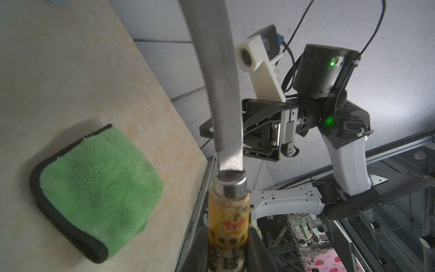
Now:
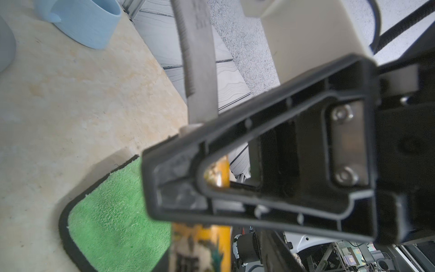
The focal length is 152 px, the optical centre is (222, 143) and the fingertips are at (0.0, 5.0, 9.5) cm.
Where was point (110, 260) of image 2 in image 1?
[88, 218]
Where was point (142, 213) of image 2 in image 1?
[120, 178]
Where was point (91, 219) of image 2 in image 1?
[64, 181]
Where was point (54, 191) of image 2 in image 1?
[18, 151]
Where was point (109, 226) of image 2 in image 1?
[84, 188]
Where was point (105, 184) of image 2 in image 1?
[79, 148]
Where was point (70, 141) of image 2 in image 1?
[33, 102]
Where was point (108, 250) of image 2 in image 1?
[85, 210]
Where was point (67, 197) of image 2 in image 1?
[34, 159]
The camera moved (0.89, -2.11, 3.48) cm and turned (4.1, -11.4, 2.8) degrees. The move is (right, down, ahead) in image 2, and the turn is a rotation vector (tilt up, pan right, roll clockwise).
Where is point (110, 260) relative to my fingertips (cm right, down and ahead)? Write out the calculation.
In image 1: (88, 218)
Lens distortion: small
Corrected for the turn = (88, 218) rotated by (-4.1, 11.4, -2.8) degrees = (134, 226)
Parallax in y = 226 - 260 = -34 px
Pixels from centre = 226 - 143 = 83 px
Depth = (focal length * move down - pixels from centre * move ahead) / parallax = (152 * (-2.11) - 83 * 3.48) / (-34) = (-320.72 - 288.84) / (-34) = -609.56 / (-34) = 17.9 cm
Right of the camera ~ -13.3 cm
Down from the camera ~ 12.8 cm
From the fingertips = (right, down, depth) - fingertips = (-13.3, 12.8, 17.9) - (0.0, 5.0, 9.5) = (-13.3, 7.8, 8.4) cm
Is that point where the fingertips would close? no
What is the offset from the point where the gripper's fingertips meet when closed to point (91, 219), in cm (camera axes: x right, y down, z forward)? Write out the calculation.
In image 1: (64, 181)
Lens distortion: small, but non-square pixels can throw off triangulation
Depth ~ 18.4 cm
Right of the camera ~ -16.0 cm
Down from the camera ~ 8.5 cm
From the fingertips = (right, down, depth) - fingertips = (-16.0, 8.5, 18.4) - (0.0, 5.0, 9.5) = (-16.0, 3.5, 8.9) cm
Is that point where the fingertips would close? no
